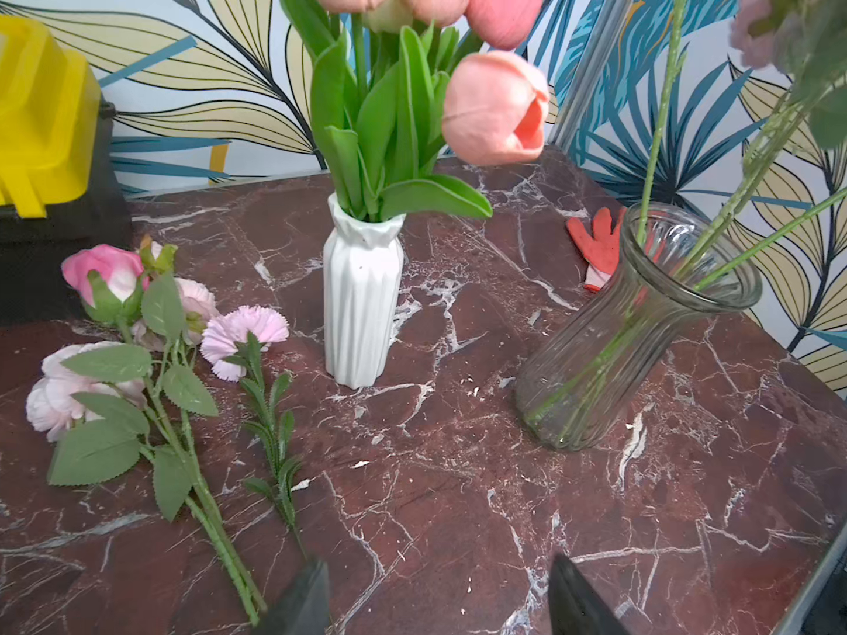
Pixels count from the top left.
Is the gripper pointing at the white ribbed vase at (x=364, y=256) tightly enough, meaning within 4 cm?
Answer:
no
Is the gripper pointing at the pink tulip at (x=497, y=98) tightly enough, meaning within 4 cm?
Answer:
no
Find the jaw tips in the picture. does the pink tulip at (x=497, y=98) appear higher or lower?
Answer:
higher
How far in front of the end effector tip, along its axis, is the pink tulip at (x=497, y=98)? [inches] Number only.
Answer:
3.7
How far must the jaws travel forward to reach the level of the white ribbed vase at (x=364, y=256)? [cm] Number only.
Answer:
21.2
